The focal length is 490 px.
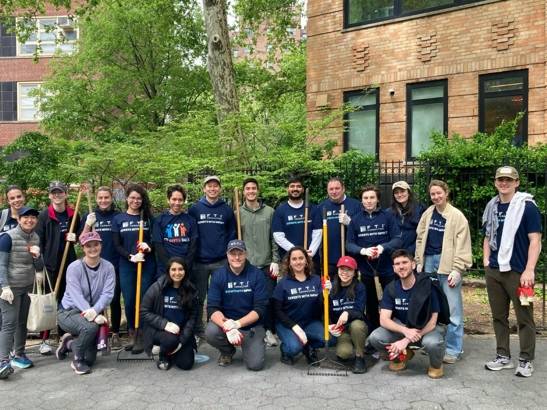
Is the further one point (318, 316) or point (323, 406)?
point (318, 316)

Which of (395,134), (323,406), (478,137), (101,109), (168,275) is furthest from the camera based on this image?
(101,109)

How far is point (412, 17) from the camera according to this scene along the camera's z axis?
11706mm

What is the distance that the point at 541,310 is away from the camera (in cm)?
747

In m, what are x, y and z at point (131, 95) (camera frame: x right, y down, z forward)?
(-6.13, -4.75, 20.88)

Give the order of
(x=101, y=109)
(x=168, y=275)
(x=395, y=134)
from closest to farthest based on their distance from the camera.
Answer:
(x=168, y=275)
(x=395, y=134)
(x=101, y=109)

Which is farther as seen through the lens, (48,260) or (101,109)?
(101,109)

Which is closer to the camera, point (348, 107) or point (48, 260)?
point (48, 260)

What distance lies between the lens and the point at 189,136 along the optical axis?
8.45 meters

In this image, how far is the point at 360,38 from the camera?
40.6 feet

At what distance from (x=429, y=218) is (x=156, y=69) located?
1702 centimetres

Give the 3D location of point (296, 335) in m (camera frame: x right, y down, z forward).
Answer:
(0.25, 1.39, 5.20)

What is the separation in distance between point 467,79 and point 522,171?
3.47 metres

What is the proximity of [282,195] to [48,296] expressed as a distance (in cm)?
405

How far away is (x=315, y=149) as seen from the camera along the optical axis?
31.3ft

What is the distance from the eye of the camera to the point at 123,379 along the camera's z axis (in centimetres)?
482

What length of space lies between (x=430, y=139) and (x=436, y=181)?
5.52m

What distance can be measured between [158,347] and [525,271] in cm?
410

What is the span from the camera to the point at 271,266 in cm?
599

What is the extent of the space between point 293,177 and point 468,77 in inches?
276

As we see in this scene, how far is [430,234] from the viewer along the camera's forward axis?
5.39 meters

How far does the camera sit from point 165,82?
2011cm

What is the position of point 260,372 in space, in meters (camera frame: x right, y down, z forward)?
(-0.14, 1.74, 5.07)
